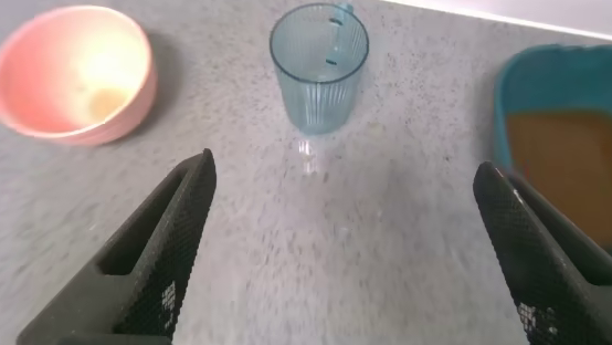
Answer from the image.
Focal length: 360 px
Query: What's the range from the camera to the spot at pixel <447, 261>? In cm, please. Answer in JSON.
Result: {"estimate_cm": 34.2}
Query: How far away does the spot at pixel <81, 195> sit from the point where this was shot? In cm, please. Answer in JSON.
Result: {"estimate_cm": 37.6}
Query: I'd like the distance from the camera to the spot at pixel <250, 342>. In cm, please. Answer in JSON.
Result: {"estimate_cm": 32.2}
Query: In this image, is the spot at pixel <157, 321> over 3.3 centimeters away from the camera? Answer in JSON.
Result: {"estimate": true}
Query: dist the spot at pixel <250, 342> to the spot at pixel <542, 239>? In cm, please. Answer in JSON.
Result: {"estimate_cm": 29.4}
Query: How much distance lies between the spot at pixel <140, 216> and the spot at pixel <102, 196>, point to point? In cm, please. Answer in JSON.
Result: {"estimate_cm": 33.3}
